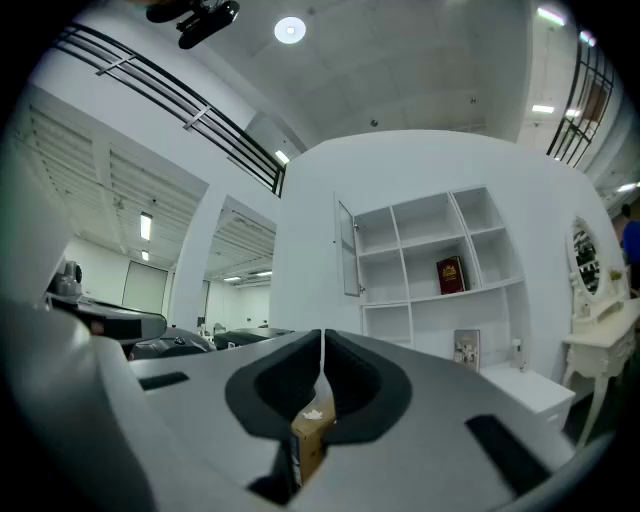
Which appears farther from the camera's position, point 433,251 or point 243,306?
point 243,306

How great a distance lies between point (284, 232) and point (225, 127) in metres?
1.892

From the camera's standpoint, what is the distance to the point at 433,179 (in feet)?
3.594

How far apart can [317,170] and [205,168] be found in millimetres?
1415

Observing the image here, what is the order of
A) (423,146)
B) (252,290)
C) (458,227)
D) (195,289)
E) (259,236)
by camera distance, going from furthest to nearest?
(252,290) → (259,236) → (423,146) → (195,289) → (458,227)

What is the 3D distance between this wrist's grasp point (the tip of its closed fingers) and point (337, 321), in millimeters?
1210

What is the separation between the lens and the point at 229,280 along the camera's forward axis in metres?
5.916

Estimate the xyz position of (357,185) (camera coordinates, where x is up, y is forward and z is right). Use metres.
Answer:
(0.753, 1.519, 0.375)

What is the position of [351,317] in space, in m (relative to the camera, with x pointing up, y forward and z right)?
(-0.499, 1.152, 0.232)

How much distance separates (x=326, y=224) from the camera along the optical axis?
1576mm

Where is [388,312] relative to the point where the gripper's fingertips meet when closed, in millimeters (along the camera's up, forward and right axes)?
(-361, 902, 485)

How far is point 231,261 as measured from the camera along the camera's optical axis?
4.239 metres

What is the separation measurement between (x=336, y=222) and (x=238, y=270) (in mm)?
5014

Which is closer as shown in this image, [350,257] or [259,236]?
[350,257]

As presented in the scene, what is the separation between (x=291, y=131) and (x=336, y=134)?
1.635 m

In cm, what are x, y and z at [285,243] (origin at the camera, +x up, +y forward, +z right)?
(14.8, 183.4, -45.8)

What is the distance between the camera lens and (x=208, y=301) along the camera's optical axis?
5.643 meters

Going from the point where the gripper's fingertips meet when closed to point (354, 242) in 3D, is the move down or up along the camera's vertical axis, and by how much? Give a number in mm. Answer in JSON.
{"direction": "up", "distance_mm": 140}

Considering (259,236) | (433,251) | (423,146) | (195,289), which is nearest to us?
(433,251)

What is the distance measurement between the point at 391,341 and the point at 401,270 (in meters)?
0.520

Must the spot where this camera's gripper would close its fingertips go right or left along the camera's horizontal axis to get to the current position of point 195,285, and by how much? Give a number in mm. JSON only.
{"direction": "left", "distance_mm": 1066}

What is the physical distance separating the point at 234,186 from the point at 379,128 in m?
4.459

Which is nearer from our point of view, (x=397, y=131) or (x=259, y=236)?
(x=397, y=131)

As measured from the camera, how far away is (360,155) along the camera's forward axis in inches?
64.86

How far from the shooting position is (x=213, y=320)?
5.570 meters

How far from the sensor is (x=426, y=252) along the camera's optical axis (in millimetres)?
927

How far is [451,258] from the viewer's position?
785mm
